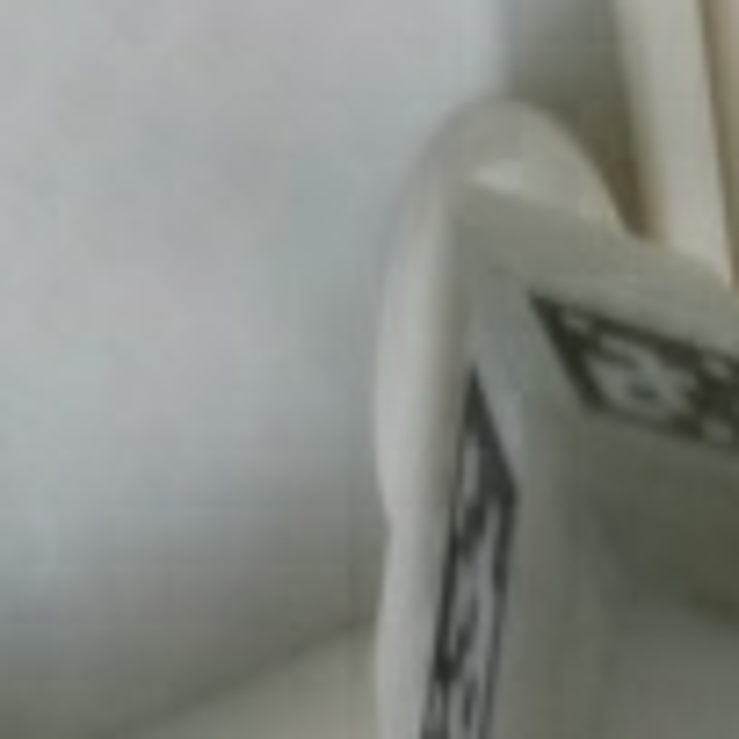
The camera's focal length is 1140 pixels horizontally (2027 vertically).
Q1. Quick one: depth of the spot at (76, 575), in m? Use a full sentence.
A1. In camera coordinates, the spot at (76, 575) has a depth of 0.161 meters.

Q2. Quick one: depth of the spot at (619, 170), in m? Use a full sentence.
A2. In camera coordinates, the spot at (619, 170) has a depth of 0.146 meters.

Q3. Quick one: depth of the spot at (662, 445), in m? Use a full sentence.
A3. In camera coordinates, the spot at (662, 445) has a depth of 0.075 meters.

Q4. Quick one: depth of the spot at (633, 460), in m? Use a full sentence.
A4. In camera coordinates, the spot at (633, 460) has a depth of 0.072 meters.

